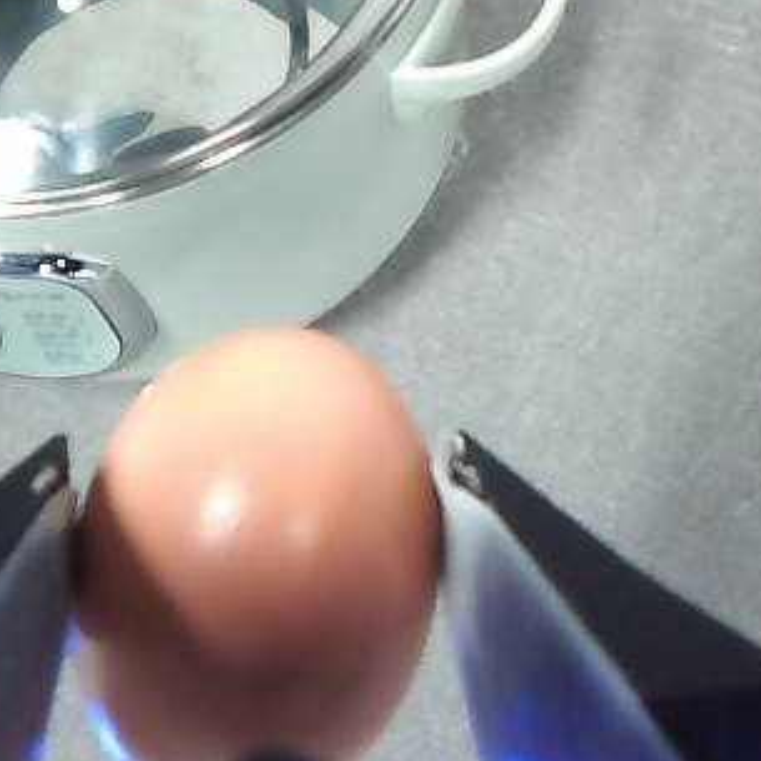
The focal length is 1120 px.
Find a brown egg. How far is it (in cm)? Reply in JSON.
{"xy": [258, 527], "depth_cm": 11.0}
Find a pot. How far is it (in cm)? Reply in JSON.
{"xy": [98, 103], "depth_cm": 43.5}
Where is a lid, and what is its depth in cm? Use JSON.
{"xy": [71, 26], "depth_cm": 46.1}
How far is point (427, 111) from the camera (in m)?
0.33
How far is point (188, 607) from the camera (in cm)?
11.0
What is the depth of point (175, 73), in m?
0.43
